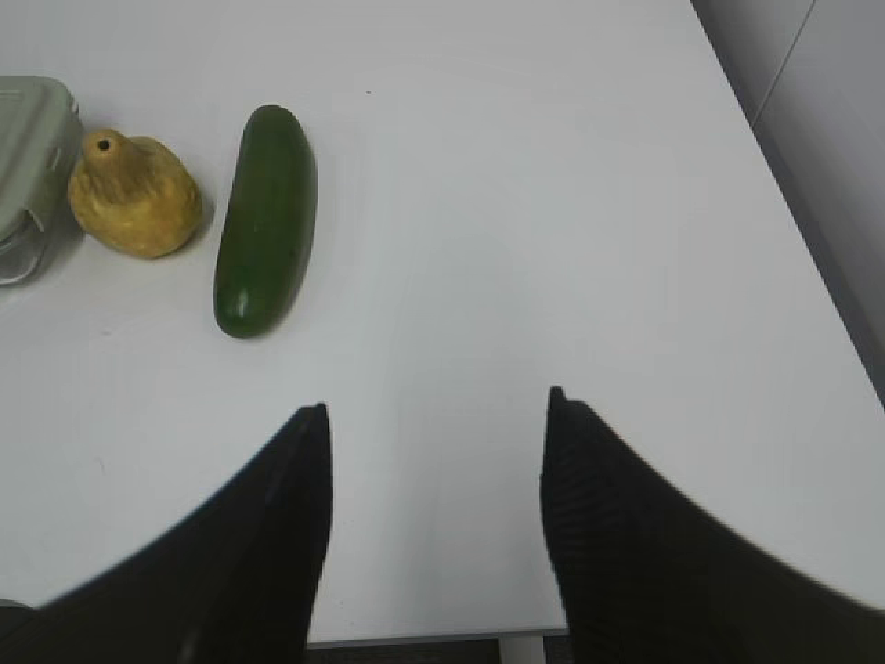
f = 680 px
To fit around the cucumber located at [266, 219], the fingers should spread 5.3 centimeters.
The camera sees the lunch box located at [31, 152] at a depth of 39.3 centimeters.
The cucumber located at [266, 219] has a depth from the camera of 40.0 centimeters.
